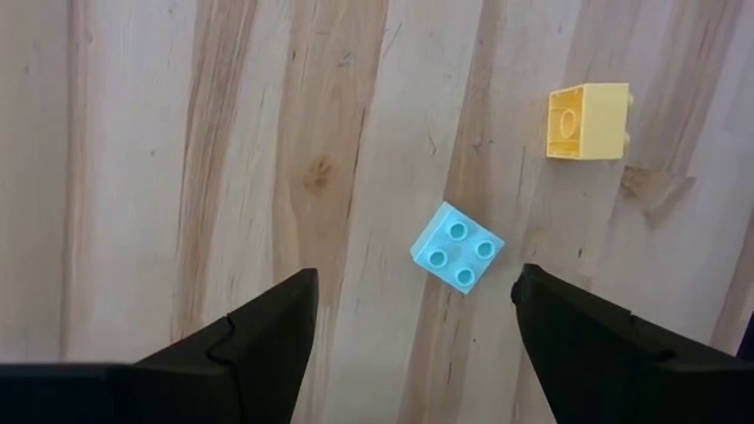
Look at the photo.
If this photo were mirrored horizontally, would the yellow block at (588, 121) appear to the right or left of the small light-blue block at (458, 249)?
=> left
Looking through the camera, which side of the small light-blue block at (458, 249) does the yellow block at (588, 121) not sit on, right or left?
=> left
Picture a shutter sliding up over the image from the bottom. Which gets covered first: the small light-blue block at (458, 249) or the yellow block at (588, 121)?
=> the small light-blue block
